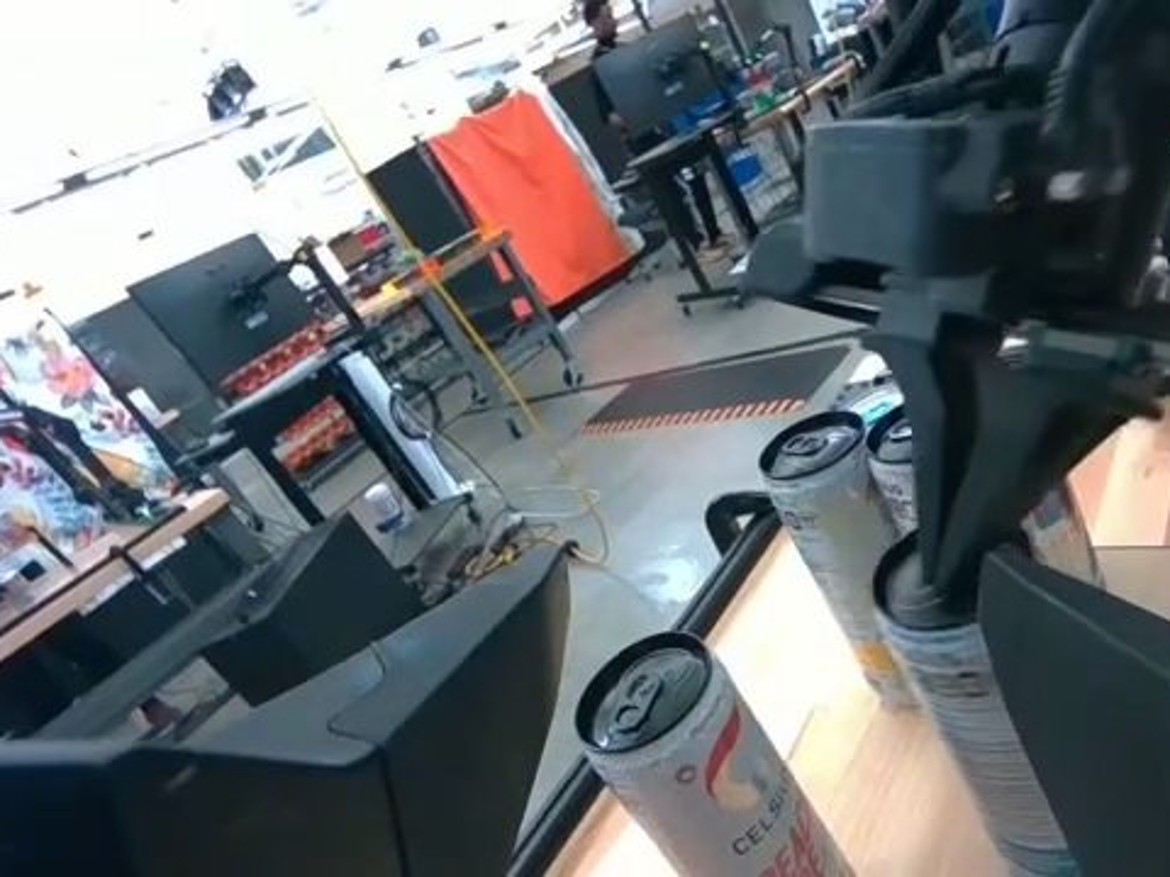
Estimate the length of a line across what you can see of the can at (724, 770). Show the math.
Physical span ≈ 5.3 cm
Opposite edges: (641, 825), (770, 741)
Span in the image = sqrt((770 - 641)^2 + (825 - 741)^2) = 154 px
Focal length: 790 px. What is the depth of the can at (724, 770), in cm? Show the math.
Distance from the camera = focal length * physical span / span in the image = 790 * 5.3 / 154 = 27.2 cm
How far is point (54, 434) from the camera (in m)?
2.621
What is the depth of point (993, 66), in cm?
20.6
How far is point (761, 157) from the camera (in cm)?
504.1
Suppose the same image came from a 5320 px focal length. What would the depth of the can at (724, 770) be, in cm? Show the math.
Distance from the camera = focal length * physical span / span in the image = 5320 * 5.3 / 154 = 183.1 cm
